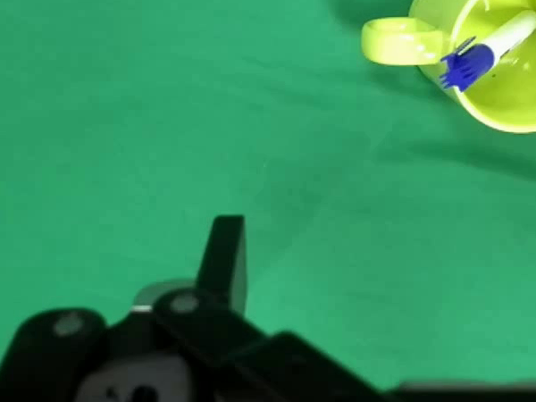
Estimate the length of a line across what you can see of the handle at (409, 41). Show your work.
Physical span ≈ 4.6 cm
Endpoints: (362, 41), (448, 41)
Span in the image = 448 - 362 = 86 px
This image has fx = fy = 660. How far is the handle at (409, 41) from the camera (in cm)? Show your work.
Depth = focal length * physical span / span in the image = 660 * 4.6 / 86 = 35.3 cm
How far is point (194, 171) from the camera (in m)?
0.44
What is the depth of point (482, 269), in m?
0.49
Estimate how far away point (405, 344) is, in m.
0.50
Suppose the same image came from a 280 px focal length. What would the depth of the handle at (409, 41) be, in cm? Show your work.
Depth = focal length * physical span / span in the image = 280 * 4.6 / 86 = 15.0 cm
